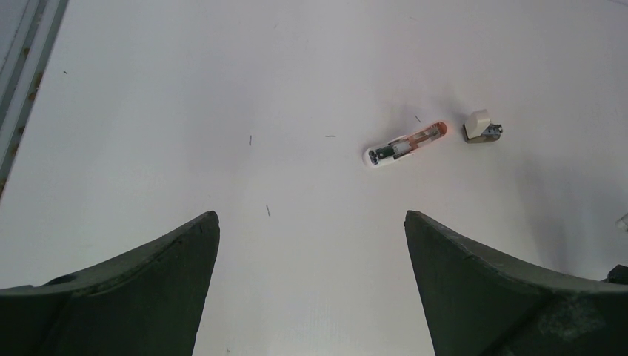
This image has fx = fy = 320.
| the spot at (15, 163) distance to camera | 31.4 centimeters |
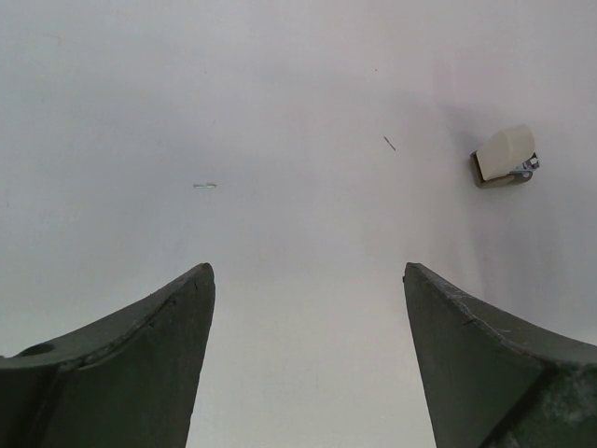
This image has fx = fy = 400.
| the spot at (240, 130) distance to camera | 24.9 centimeters |
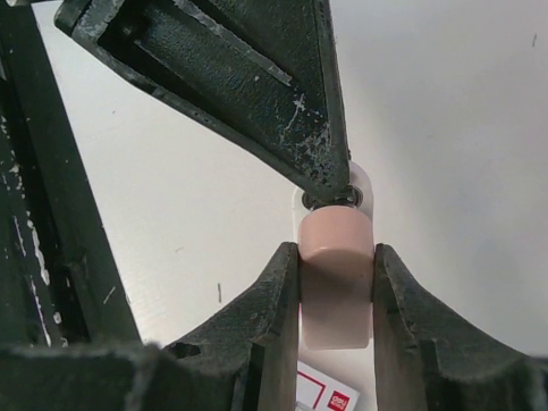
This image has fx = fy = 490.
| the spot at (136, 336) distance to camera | 31.4 centimeters |
